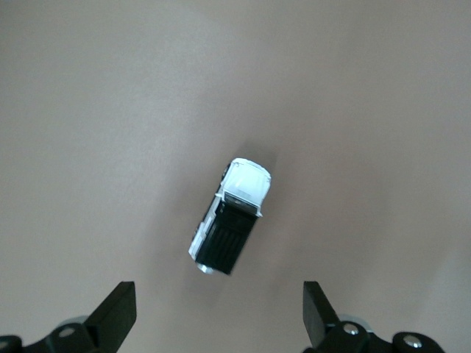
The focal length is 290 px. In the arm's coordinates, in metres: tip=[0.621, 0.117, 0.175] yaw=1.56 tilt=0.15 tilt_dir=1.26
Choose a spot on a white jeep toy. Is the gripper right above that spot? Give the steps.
White jeep toy: at (229, 218)
Spot straight below the gripper: (209, 221)
Gap right in the image ~ 0.020 m
Gap up in the image ~ 0.004 m
Image right, in the arm's axes = (cos(yaw), sin(yaw)) = (cos(1.56), sin(1.56)) = (0.011, 1.000)
Image up, in the arm's axes = (-sin(yaw), cos(yaw)) = (-1.000, 0.011)
Move = gap right * image right + gap up * image up = 0.020 * (0.011, 1.000) + 0.004 * (-1.000, 0.011) = (-0.004, 0.020) m
Goal = tip + move = (0.621, 0.117) + (-0.004, 0.020) = (0.617, 0.137) m
Length of the move = sqrt((-0.004)**2 + 0.020**2) = 0.02040 m
Lined up (within 0.02 m)? 0.02040 >= 0.02, so no
